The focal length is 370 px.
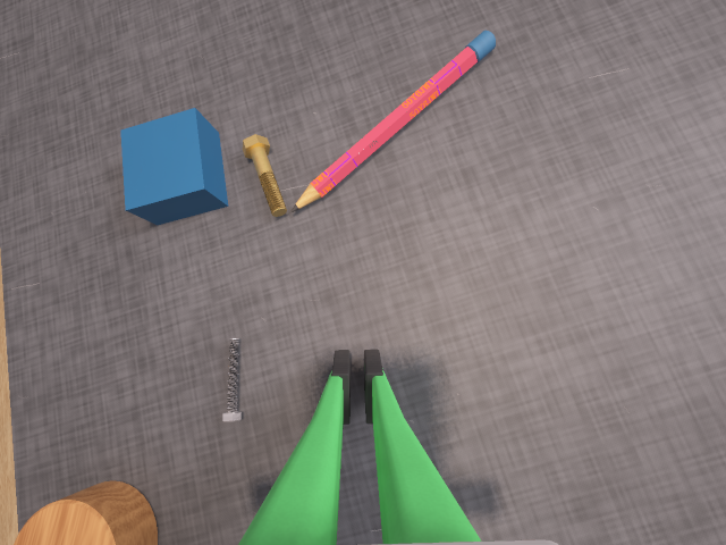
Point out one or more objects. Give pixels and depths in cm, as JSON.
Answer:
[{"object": "block", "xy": [172, 168], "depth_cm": 18.0}, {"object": "pencil", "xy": [398, 118], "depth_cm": 18.1}, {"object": "bolt", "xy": [268, 179], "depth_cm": 18.5}]

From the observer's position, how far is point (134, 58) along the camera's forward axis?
227 millimetres

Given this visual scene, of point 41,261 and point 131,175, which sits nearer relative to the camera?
point 131,175

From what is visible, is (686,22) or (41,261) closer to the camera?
(686,22)

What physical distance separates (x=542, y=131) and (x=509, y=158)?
21 millimetres

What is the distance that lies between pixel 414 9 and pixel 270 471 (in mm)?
245

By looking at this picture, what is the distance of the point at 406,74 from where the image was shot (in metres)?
0.196

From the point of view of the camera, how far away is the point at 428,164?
184 millimetres

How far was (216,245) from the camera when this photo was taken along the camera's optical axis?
0.633 feet

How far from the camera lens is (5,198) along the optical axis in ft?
0.726

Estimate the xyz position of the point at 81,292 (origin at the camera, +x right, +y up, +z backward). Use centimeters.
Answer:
(-15.2, -1.1, -20.0)

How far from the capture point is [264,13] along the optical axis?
0.717 feet

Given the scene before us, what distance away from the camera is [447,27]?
7.76 inches

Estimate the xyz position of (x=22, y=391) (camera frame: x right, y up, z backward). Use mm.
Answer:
(-178, -62, -194)

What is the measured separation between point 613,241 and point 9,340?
0.308m

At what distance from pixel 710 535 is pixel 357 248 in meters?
0.176

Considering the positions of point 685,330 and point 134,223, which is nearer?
point 685,330

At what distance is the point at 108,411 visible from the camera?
0.604 feet
